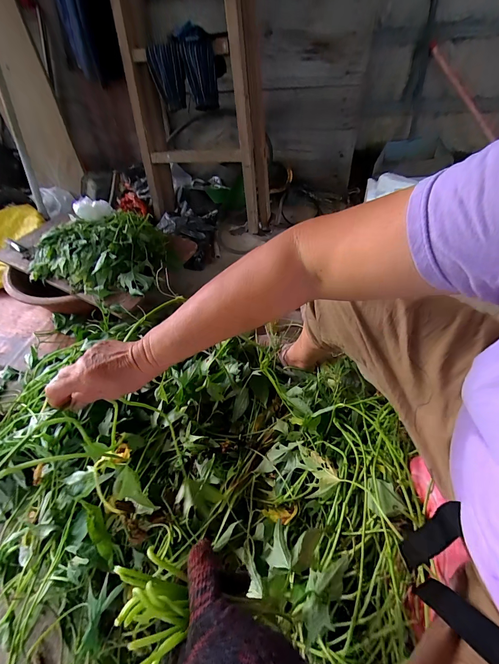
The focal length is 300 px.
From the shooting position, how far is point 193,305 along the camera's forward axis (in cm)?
35.5

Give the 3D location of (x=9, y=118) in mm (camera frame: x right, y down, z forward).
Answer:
(-1206, -1076, 1485)

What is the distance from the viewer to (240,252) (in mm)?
1423

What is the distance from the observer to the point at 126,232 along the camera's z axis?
3.390 feet

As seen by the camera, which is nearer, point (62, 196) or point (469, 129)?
point (469, 129)

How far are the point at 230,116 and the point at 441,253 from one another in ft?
5.206

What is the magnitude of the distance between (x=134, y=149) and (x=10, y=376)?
1535 millimetres

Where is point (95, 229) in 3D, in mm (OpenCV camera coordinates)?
(-547, -364, 1052)

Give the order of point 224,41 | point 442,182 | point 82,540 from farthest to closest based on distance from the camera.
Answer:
point 224,41 → point 82,540 → point 442,182

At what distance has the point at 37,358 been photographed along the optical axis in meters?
0.974

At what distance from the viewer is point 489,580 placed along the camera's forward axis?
0.823ft

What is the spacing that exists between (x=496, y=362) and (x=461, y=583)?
0.311 m

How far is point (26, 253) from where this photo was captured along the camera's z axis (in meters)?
1.229

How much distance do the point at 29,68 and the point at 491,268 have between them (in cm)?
212.0

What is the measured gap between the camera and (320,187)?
153.7 centimetres

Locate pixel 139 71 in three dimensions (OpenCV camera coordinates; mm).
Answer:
(-432, -1025, 1160)

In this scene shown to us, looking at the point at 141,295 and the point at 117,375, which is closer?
the point at 117,375

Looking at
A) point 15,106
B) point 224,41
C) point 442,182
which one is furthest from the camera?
point 15,106

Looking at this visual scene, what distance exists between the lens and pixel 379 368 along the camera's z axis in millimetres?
476

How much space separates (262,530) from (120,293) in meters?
0.842

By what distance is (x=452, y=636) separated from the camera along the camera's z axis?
0.302m

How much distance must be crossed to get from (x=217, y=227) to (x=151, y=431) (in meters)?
1.092

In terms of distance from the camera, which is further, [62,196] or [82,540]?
[62,196]
